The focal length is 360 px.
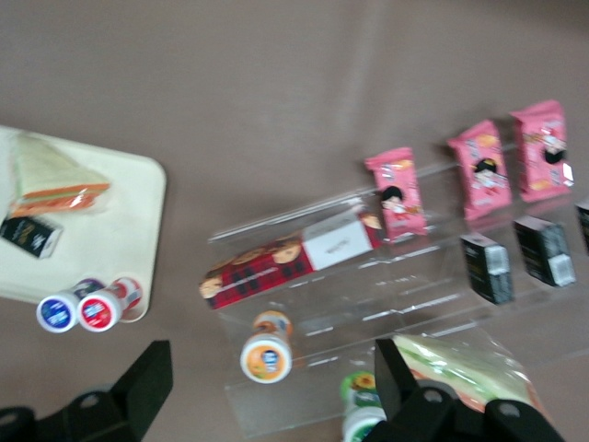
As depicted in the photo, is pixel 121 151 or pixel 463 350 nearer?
pixel 463 350

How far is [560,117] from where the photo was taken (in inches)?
17.43

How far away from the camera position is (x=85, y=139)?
1.752 feet

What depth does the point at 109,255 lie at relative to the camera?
1.838 ft

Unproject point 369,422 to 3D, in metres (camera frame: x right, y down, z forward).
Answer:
(0.068, 0.193, 0.338)

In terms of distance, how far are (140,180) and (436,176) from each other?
44.6cm

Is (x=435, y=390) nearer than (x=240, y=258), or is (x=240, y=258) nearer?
(x=435, y=390)

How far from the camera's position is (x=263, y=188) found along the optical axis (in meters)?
0.536

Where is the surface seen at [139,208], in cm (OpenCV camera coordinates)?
(-24.6, -2.0, 54.5)

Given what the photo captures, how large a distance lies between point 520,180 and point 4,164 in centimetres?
76.9

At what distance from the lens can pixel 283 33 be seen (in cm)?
50.0

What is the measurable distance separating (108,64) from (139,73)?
0.156 feet

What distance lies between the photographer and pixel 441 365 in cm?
36.3

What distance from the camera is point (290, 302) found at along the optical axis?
0.564 m

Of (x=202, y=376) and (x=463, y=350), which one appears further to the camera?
(x=202, y=376)

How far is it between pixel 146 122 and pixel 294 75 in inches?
9.08

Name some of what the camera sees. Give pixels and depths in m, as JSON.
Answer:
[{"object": "tray", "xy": [124, 235], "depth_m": 0.554}]

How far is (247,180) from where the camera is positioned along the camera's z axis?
0.535 meters
